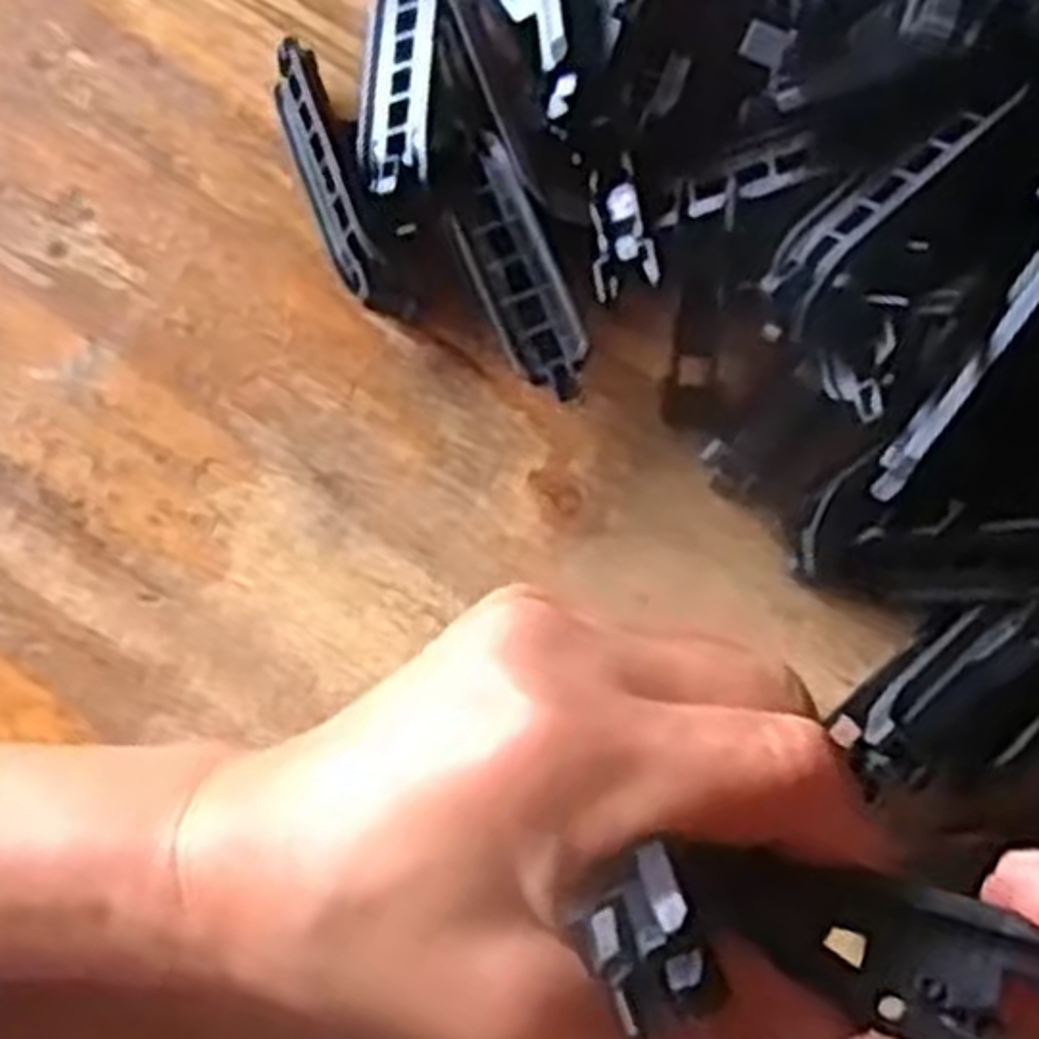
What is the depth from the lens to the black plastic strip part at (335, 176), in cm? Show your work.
Edge pixels: (282, 39), (372, 312)
True size across the view ≈ 6.9 cm
Size in the image = √((372 − 282)² + (312 − 39)²) = 287 px
Focal length ≈ 1410 px
Distance from the camera = focal length × true size / size in the image = 1410 × 6.9 / 287 = 33.9 cm
